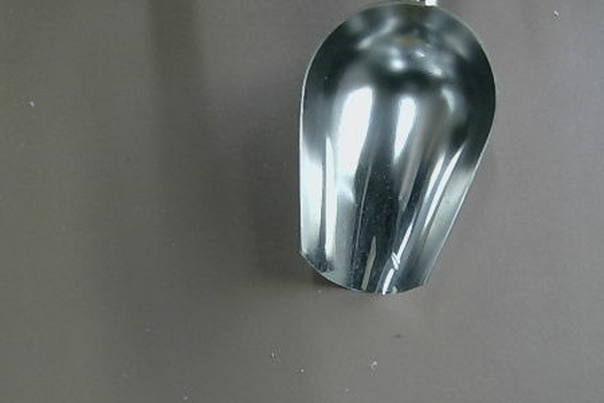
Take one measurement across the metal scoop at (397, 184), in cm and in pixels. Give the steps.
Physical size ≈ 14.7 cm
Endpoints: (397, 0), (397, 292)
Size in pixels = 292 - 0 = 292 px
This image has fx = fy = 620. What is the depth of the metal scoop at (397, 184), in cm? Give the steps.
Distance = focal length · physical size / size in pixels = 620 · 14.7 / 292 = 31.2 cm
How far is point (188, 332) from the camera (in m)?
0.349
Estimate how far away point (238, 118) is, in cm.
35.2
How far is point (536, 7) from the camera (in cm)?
34.8
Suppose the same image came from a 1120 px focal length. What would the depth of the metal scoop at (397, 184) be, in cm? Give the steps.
Distance = focal length · physical size / size in pixels = 1120 · 14.7 / 292 = 56.4 cm
